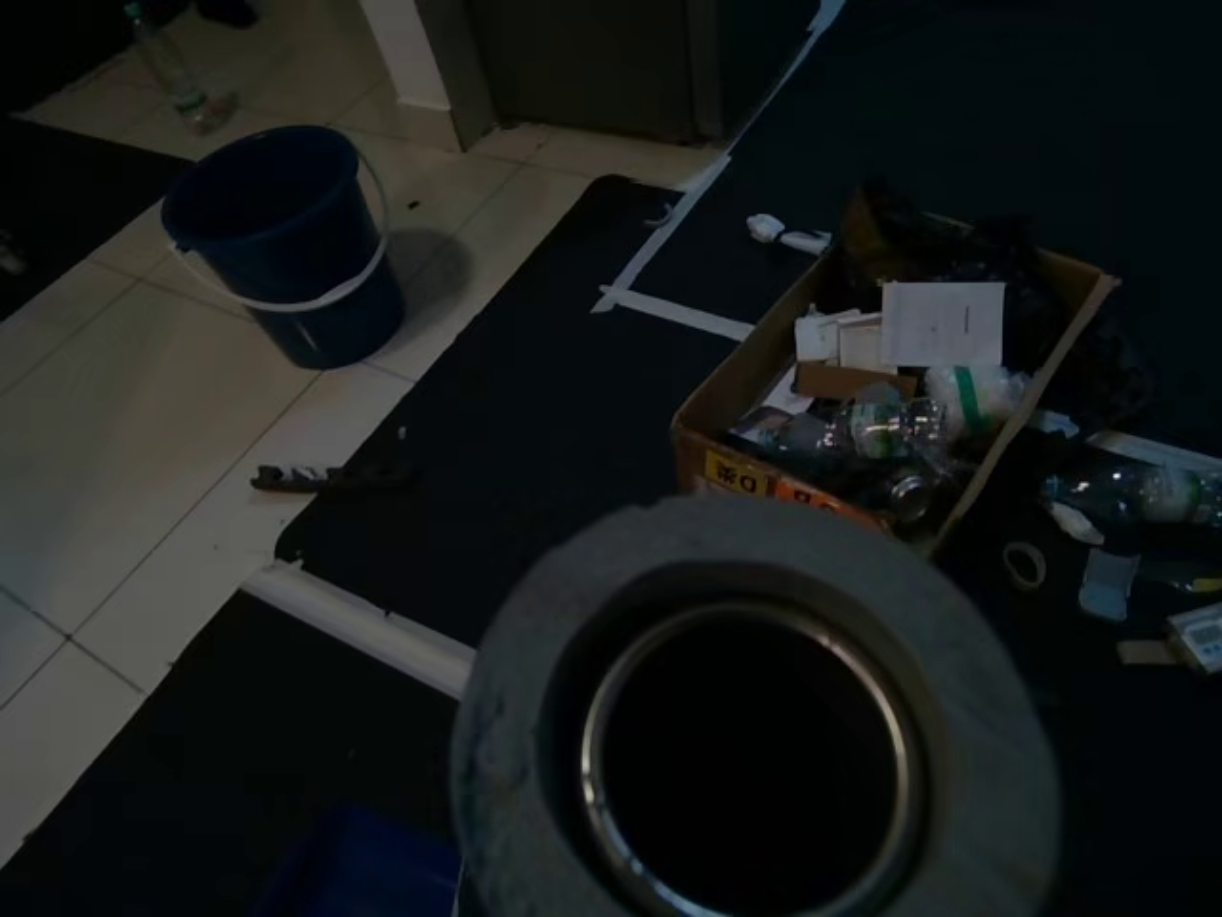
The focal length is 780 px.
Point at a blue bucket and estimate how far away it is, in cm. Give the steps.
Position in the image: (281, 201)
Edges: (246, 137), (315, 368)
Size in pixels = sqrt((315 - 246)^2 + (368 - 137)^2) = 241 px
Actual size: about 32.2 cm
Depth = focal length * actual size / size in pixels = 780 * 32.2 / 241 = 104.2 cm
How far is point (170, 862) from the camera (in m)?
0.72
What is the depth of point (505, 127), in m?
1.41
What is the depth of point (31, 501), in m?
1.03
